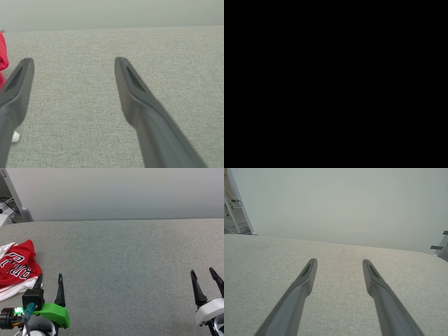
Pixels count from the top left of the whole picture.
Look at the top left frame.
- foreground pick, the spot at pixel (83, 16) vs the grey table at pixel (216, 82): the grey table at pixel (216, 82)
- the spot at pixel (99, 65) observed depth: 34.5 centimetres
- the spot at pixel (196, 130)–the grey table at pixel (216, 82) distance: 9.8 centimetres
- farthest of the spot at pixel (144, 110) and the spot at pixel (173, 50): the spot at pixel (173, 50)
